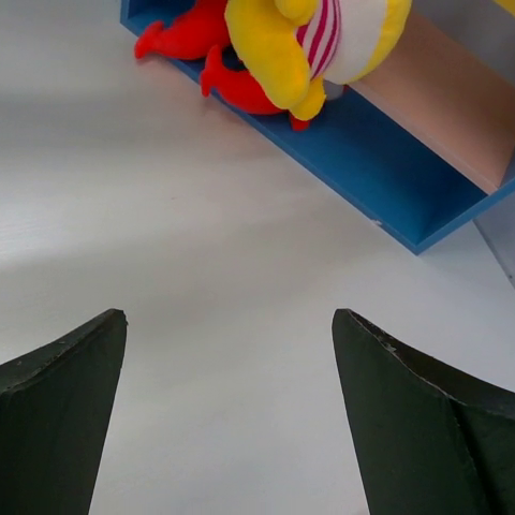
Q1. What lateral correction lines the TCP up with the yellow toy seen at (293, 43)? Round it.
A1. right by 0.04 metres

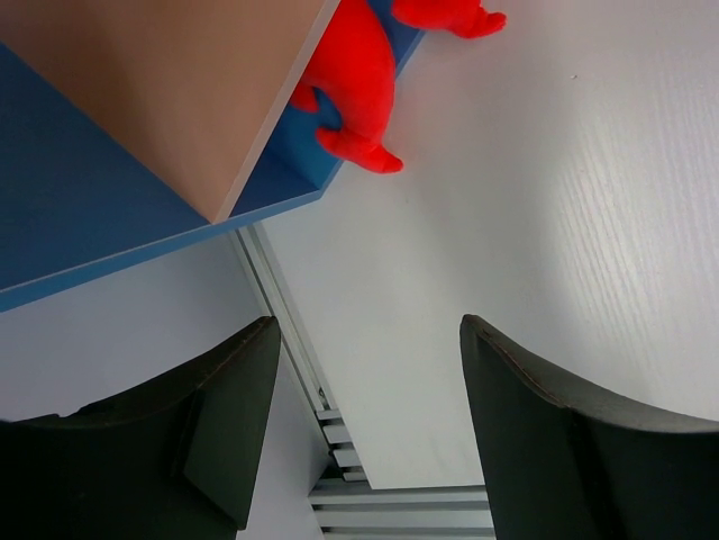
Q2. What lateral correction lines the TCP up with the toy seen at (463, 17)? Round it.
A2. right by 0.05 metres

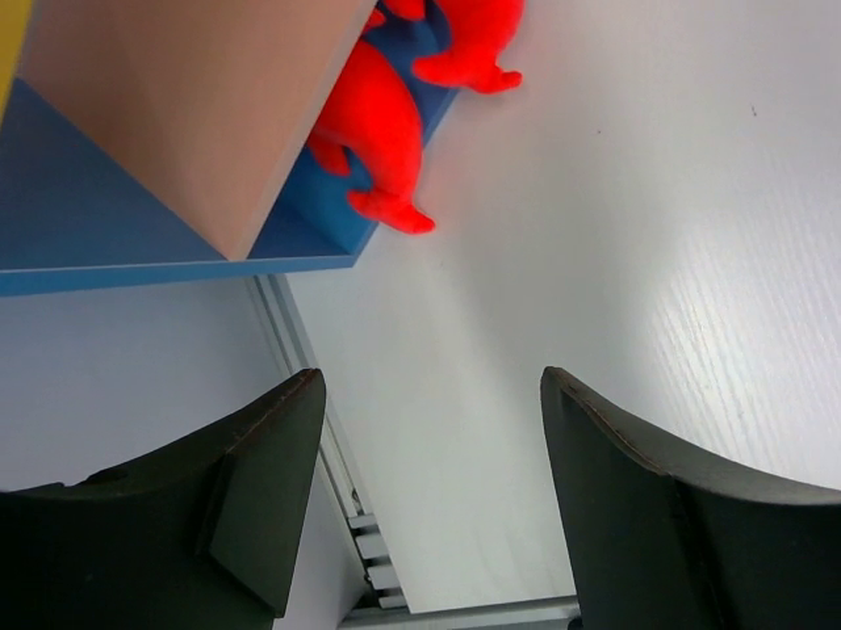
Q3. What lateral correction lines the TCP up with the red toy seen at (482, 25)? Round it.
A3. right by 0.03 metres

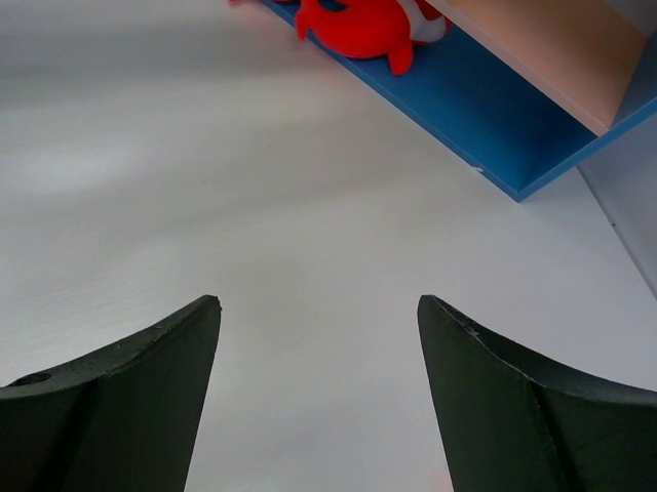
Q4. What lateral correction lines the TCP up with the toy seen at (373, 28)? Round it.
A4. right by 0.06 metres

